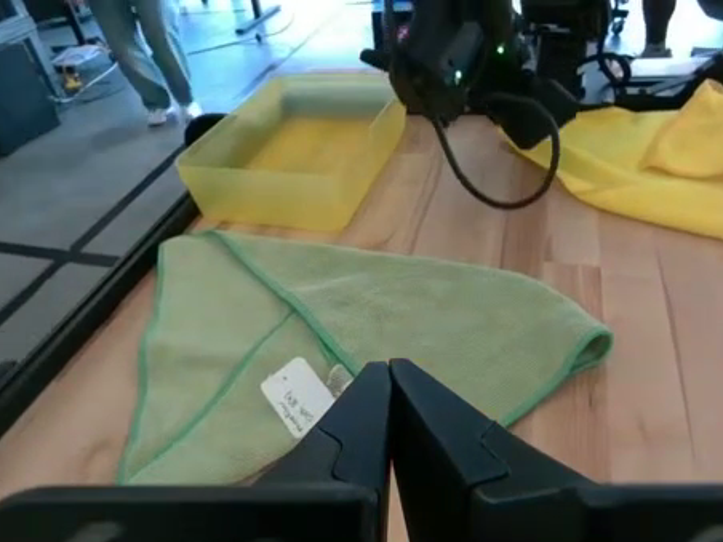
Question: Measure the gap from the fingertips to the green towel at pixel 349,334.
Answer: 10.9 inches in a straight line.

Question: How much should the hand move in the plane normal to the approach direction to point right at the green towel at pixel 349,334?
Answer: Move the gripper 0.1 inches to the left and 4.2 inches down.

